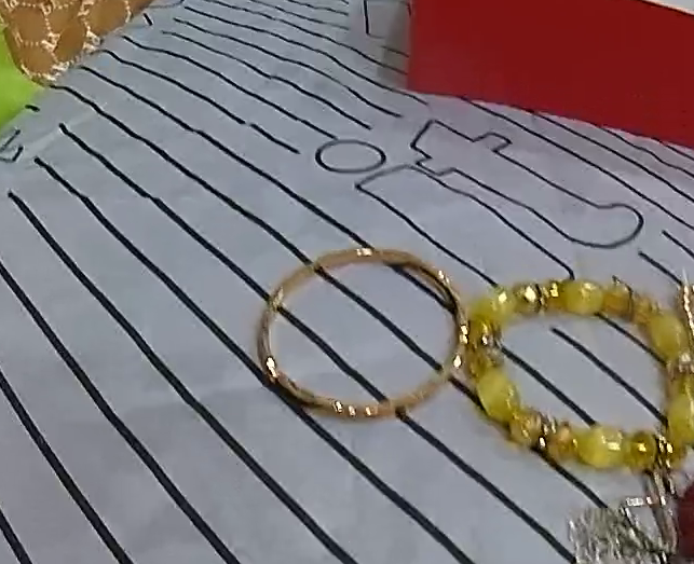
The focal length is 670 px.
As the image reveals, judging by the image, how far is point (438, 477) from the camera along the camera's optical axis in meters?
0.148

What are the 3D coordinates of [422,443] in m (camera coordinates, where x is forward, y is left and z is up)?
(0.155, -0.019, -0.038)

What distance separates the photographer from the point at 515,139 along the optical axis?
0.267m

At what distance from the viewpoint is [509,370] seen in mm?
174

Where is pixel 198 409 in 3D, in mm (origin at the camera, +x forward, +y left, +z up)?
(158, 37, -31)

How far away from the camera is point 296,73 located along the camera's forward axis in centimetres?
30.3

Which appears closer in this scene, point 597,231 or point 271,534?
point 271,534

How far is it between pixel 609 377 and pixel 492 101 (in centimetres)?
16.0

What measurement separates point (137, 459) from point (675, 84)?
26.4 centimetres

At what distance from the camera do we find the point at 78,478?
0.140m

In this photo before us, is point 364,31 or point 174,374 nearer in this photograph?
point 174,374

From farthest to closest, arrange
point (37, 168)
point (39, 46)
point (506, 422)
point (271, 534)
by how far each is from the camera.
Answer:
point (39, 46) → point (37, 168) → point (506, 422) → point (271, 534)

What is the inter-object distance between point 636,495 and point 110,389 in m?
0.135

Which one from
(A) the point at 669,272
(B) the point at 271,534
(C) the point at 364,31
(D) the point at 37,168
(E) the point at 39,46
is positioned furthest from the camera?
(E) the point at 39,46

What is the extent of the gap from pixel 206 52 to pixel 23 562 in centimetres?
26.7

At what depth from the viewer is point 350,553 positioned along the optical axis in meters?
0.132

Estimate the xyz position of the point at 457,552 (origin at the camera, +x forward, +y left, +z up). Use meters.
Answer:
(0.133, -0.025, -0.057)

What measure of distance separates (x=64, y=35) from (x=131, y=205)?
0.259 m

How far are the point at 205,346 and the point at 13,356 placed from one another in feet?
0.179

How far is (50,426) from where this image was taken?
0.150 meters

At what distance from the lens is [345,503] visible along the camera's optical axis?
14.2 cm

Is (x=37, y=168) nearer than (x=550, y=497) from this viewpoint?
No

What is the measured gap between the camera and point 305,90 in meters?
0.289
